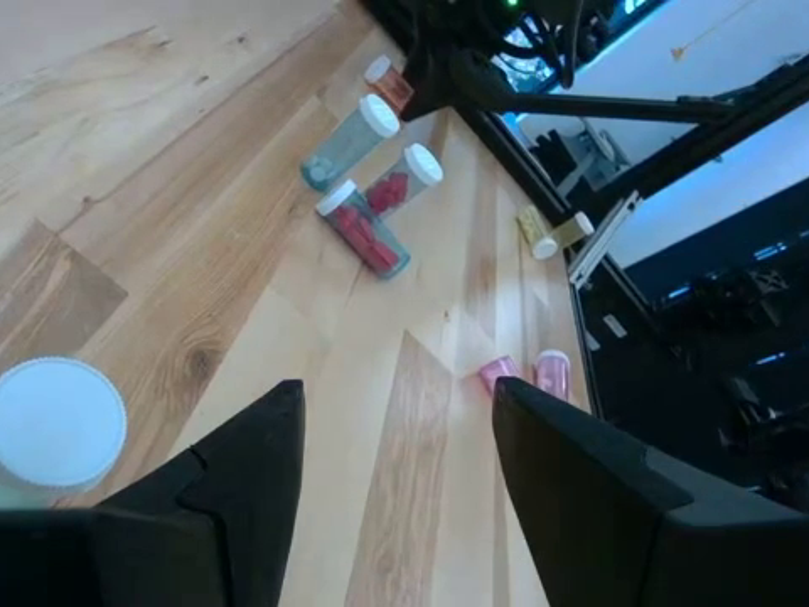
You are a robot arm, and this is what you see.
Without touching the camera, which way should the small pink bottle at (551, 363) be moved sideways so that it's centred horizontally in the frame?
Answer: Left.
The white cap at (375, 110) doesn't move. Which way, right or left, does the small pink bottle need to travel in the image to reach it?
Answer: Left.
On the screen, to get to the white cap at (375, 110), which vertical direction does the small pink bottle need to take?
Answer: Up.
